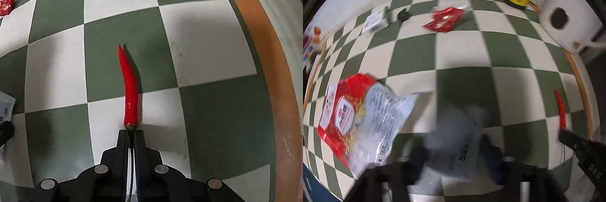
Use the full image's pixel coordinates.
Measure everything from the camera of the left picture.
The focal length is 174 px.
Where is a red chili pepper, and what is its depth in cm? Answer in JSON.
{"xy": [129, 88], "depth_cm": 13.5}
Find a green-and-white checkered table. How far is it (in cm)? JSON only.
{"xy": [210, 36], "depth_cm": 13.4}
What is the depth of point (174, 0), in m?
0.15
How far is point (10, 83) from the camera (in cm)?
16.7
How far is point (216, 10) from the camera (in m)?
0.14
